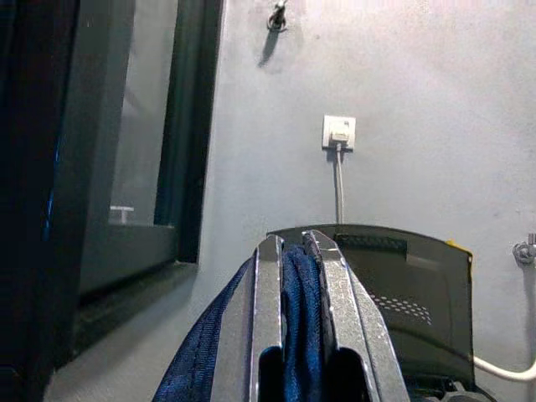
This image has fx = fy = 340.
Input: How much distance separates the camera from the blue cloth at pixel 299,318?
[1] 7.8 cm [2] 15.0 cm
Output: 1
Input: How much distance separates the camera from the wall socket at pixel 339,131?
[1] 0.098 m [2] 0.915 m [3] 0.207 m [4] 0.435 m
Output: 2
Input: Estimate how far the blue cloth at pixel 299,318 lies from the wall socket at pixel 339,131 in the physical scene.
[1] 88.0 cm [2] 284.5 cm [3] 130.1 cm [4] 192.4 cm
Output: 1
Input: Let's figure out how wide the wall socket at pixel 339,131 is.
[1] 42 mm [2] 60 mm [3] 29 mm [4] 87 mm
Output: 4
